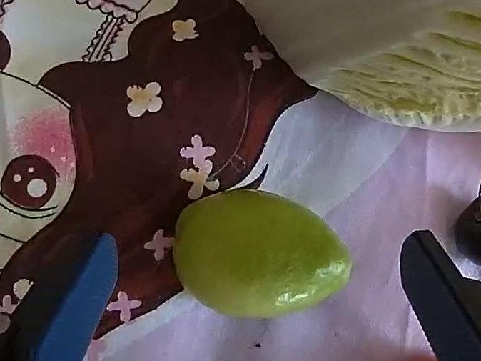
Prompt: What length does the green fruit @ [251, 253] have? Tell me briefly.
Response: That's around 6 cm.

Prompt: The green fruit @ [251, 253] is how far from the camera? Tell me briefly.
Response: Estimated at 12 cm.

